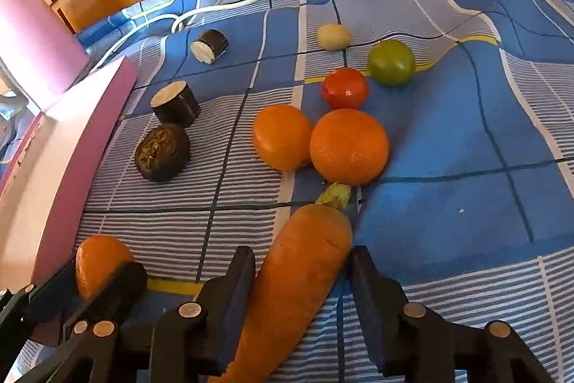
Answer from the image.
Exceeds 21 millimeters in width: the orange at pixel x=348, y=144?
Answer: yes
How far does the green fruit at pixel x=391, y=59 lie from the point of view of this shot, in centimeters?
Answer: 17.7 centimeters
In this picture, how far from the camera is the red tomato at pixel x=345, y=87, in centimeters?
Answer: 17.4 centimeters
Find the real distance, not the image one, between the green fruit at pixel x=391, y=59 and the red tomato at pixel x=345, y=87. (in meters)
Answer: 0.039 meters
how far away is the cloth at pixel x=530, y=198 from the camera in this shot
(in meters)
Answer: 0.117 meters
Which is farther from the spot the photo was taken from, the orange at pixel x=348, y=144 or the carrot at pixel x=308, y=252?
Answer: the orange
